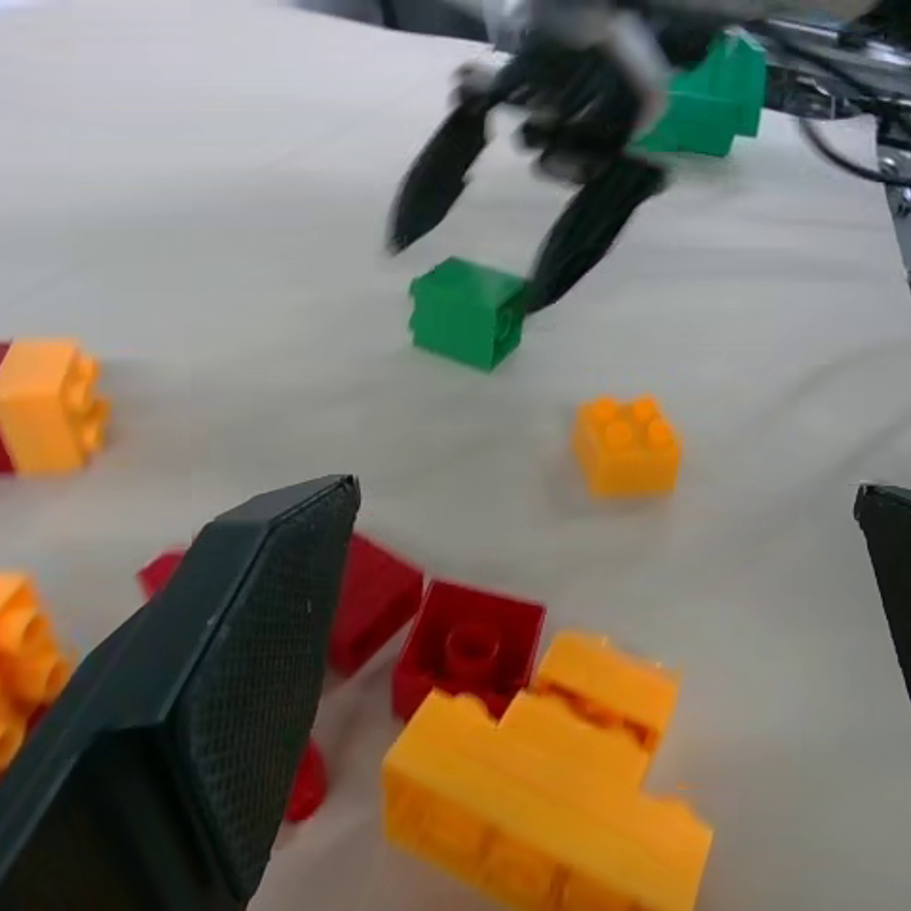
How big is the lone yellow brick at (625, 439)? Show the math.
Real size ≈ 3.6 cm
Endpoints: (624, 402), (628, 498)
Size in the image = √((628 − 624)² + (498 − 402)²) = 96 px
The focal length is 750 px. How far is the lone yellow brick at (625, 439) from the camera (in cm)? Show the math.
Distance from the camera = focal length × real size / size in the image = 750 × 3.6 / 96 = 28.1 cm
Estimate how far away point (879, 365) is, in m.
0.380
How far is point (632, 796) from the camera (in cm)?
14.6
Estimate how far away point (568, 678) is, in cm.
17.1
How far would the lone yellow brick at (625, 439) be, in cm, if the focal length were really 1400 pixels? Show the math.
Distance from the camera = focal length × real size / size in the image = 1400 × 3.6 / 96 = 52.5 cm
